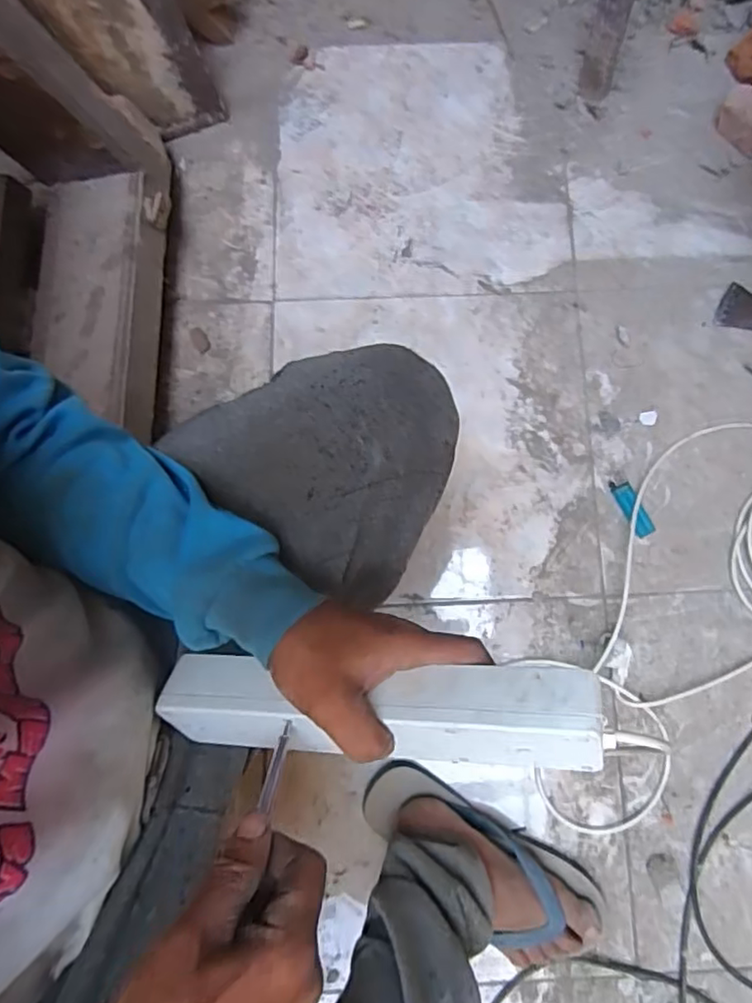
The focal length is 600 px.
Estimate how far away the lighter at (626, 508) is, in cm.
72.9
